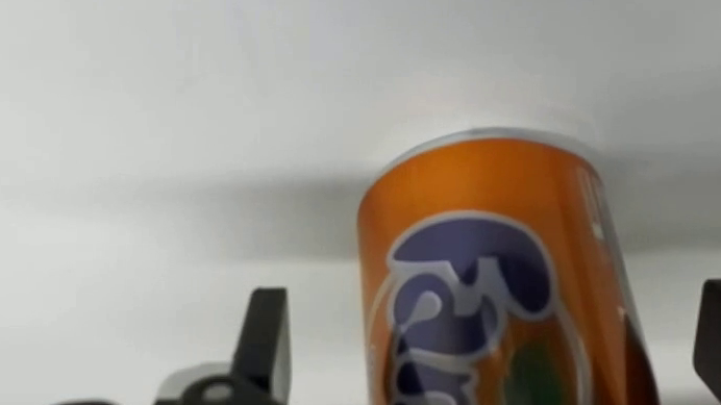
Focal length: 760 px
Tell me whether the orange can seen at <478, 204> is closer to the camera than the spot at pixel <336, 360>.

yes

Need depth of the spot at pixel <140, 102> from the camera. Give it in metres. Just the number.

0.151

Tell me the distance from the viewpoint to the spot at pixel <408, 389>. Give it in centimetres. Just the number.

13.6

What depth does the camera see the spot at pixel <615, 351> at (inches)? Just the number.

5.4

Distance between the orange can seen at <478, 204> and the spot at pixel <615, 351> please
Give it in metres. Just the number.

0.037

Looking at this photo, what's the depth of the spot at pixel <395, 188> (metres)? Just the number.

0.160

